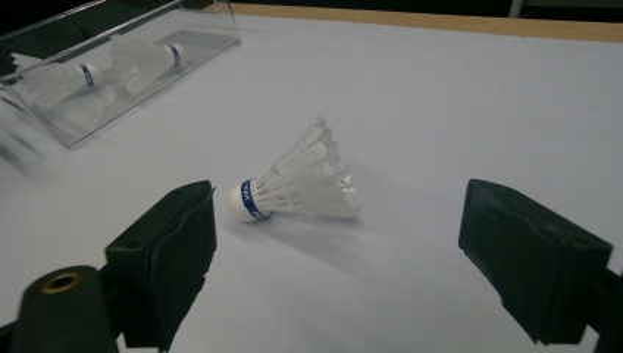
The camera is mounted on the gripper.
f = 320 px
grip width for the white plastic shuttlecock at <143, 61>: 65mm
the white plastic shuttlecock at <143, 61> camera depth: 355mm
